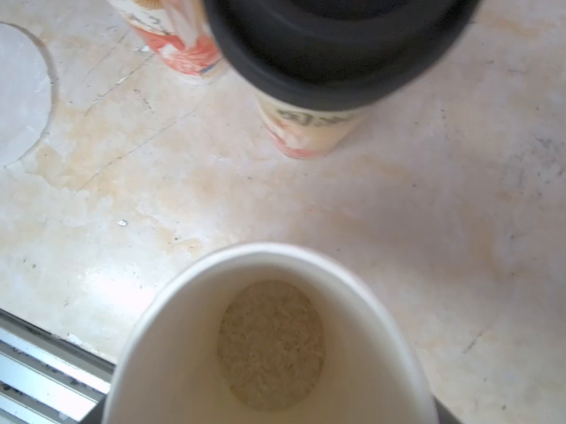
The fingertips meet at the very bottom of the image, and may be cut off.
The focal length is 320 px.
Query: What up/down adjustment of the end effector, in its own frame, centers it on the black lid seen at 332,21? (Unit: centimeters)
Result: 9.4 cm up
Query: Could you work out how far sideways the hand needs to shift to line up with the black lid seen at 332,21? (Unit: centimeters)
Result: 1.7 cm right
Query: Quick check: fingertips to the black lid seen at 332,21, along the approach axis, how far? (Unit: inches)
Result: 1.3 in
